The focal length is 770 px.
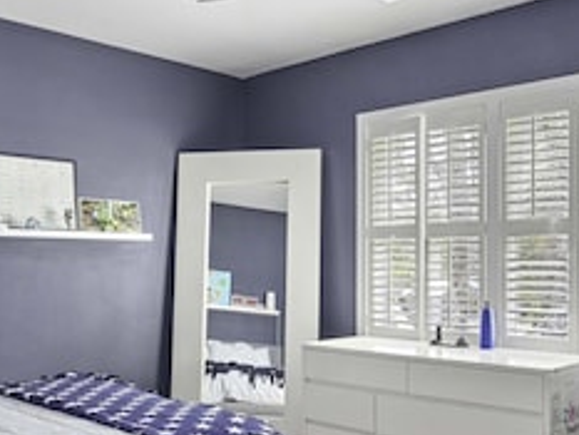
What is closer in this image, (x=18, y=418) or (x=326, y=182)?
(x=18, y=418)

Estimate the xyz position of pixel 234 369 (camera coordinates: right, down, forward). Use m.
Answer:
(-0.36, 1.00, 4.98)

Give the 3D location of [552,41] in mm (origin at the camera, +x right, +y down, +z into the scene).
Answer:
(1373, -917, 4153)

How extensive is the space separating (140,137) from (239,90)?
104 centimetres

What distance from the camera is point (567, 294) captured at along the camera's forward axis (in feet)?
13.1

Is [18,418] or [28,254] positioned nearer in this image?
[18,418]

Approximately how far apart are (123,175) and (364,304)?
1.76 m

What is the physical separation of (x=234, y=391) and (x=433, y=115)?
83.9 inches

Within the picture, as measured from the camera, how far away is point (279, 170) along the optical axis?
5157 mm

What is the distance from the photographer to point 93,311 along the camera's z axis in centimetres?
476

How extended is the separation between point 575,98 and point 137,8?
2.37m

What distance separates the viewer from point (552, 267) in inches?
160

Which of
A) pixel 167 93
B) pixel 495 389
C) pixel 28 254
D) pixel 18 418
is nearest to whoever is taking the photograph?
pixel 18 418

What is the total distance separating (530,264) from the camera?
13.6 feet

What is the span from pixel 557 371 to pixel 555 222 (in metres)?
0.89

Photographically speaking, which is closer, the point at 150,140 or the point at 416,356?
the point at 416,356

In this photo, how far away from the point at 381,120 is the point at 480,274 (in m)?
1.17

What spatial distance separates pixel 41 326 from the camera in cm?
448

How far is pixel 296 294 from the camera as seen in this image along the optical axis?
5.01m

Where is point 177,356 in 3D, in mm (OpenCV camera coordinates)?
(-754, 937, 5088)

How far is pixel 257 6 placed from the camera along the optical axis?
424 centimetres

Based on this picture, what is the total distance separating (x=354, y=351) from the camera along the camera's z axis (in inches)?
165

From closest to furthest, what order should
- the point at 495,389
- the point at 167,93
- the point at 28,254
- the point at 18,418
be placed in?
the point at 18,418, the point at 495,389, the point at 28,254, the point at 167,93
